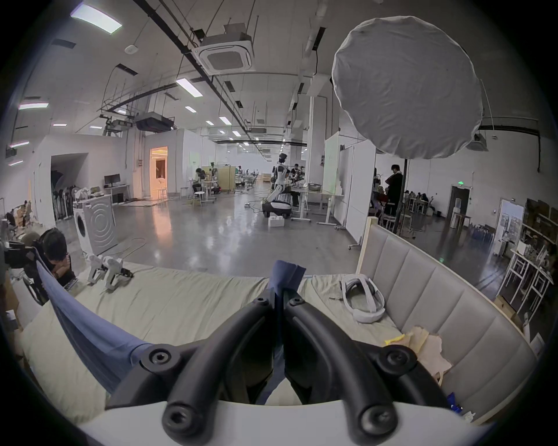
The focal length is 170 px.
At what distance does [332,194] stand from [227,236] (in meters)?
2.294

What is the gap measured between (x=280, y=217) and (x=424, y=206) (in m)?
7.459

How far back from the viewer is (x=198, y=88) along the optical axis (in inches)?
121.05

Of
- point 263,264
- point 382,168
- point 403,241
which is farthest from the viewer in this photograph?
point 382,168

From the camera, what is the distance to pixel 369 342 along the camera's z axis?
491 millimetres

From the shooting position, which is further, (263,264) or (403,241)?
(263,264)

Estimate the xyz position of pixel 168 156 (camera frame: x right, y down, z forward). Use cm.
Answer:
(-451.3, -274.1, 545.0)

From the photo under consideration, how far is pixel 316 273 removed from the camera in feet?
6.038

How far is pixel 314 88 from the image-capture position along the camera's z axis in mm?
3250

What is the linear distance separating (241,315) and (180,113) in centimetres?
795.6

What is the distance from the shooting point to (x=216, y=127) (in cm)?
617.7

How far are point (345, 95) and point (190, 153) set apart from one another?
7.070 m

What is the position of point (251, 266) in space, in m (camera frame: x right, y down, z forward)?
(-0.333, 0.518, 1.926)

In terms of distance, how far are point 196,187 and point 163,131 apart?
10.186 ft

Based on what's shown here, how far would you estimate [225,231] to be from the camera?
9.857 ft

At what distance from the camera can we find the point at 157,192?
18.517ft

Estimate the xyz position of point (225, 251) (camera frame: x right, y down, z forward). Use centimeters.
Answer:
(-76.1, 40.1, 226.5)

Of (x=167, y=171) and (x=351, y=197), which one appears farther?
(x=167, y=171)

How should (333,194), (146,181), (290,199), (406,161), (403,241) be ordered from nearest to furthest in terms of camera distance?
1. (403,241)
2. (406,161)
3. (333,194)
4. (290,199)
5. (146,181)

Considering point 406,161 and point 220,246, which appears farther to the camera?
point 220,246

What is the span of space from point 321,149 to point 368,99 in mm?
5018

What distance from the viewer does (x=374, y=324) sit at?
1.887ft

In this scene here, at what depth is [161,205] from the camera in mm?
4767
